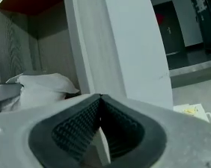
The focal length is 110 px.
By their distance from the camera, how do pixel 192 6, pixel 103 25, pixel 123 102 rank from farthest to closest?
pixel 192 6
pixel 103 25
pixel 123 102

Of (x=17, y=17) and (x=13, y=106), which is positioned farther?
(x=17, y=17)

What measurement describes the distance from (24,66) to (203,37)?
12.247 feet

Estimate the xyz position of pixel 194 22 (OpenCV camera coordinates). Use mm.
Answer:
(2513, -1457, 2309)

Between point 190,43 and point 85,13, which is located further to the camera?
point 190,43

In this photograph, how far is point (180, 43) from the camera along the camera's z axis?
2732 mm

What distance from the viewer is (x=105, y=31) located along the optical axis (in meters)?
0.176

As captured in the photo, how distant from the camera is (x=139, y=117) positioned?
77 millimetres

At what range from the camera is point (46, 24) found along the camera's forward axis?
0.276 meters

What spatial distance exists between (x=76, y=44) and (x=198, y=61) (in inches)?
122.86

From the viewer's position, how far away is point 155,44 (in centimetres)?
19.5

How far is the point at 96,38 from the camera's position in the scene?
142mm

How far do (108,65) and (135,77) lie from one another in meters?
0.082

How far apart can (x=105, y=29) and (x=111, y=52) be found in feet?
0.139

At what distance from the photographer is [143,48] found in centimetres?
20.4

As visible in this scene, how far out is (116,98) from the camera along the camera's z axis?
10.8cm

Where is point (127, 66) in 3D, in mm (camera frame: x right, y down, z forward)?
(45, -35, 227)

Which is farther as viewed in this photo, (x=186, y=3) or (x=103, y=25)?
(x=186, y=3)

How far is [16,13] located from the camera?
224mm

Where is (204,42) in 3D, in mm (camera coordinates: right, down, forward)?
(2743, -881, 2394)

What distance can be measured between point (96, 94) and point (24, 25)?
319 millimetres

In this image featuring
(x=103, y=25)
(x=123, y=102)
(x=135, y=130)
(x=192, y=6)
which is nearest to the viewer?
(x=135, y=130)

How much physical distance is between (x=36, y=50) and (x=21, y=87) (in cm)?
16.7
